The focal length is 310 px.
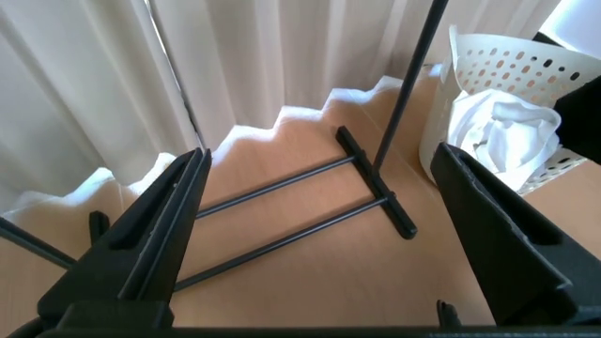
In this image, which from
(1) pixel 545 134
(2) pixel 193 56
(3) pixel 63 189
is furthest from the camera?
(3) pixel 63 189

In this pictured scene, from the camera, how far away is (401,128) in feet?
3.46

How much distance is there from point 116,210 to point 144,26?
536 millimetres

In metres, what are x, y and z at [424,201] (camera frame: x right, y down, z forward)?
(0.367, 0.099, 0.890)

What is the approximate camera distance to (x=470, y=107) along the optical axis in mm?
632

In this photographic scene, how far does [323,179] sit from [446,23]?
0.66 m

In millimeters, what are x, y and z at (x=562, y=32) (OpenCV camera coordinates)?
(1021, -517, 1184)

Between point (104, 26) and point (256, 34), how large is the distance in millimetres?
305

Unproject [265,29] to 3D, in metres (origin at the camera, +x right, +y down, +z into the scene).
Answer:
(-0.076, -0.325, 0.729)

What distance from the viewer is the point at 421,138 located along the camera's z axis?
1.03 metres

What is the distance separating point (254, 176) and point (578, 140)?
0.76 meters

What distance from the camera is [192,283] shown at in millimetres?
743

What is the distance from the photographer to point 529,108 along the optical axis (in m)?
0.61

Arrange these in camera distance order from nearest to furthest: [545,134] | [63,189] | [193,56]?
[545,134]
[193,56]
[63,189]

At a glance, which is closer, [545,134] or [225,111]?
[545,134]

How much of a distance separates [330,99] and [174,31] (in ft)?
2.05

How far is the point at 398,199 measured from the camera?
2.929 feet

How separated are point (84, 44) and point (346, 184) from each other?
0.71m

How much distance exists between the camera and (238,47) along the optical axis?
74.7 cm

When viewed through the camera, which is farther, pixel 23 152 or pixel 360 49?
pixel 360 49

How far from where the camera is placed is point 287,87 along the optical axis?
969 millimetres

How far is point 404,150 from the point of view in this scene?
100.0cm

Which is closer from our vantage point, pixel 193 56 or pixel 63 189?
pixel 193 56
